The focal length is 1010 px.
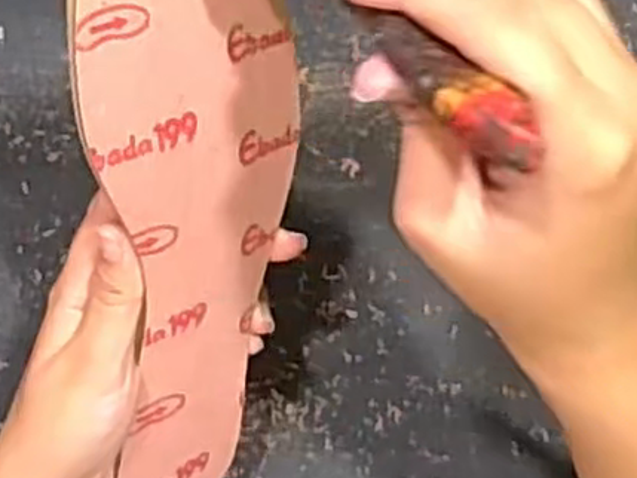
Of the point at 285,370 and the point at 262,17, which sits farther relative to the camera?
the point at 285,370

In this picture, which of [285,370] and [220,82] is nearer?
[220,82]

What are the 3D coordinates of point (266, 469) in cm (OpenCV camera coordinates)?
(-2.4, 10.3, 45.4)

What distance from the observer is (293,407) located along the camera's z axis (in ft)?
1.519

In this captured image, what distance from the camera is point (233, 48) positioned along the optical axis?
0.331 meters

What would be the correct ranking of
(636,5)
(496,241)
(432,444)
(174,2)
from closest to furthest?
(496,241), (174,2), (432,444), (636,5)

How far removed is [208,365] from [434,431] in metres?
0.129

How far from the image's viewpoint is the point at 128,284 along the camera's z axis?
0.340m

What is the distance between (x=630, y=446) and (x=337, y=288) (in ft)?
0.631

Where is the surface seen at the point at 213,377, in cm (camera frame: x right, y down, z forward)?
(-4.1, 5.3, 39.0)

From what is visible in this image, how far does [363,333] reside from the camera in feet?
1.544

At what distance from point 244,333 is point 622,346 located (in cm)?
15.2

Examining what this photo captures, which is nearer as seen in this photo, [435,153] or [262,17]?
[435,153]

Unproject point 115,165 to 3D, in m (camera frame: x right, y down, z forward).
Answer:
(-0.064, -0.023, 0.312)

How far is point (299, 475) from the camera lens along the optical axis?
0.454m

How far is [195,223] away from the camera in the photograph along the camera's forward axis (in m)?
0.345

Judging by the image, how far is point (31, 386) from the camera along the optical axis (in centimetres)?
35.2

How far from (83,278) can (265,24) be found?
109 mm

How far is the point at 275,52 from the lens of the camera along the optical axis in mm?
344

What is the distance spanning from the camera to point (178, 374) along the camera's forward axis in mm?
374

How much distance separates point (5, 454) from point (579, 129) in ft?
0.765

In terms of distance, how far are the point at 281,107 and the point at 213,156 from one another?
0.033m

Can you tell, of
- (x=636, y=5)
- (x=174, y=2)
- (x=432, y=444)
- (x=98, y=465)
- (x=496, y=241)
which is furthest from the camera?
(x=636, y=5)
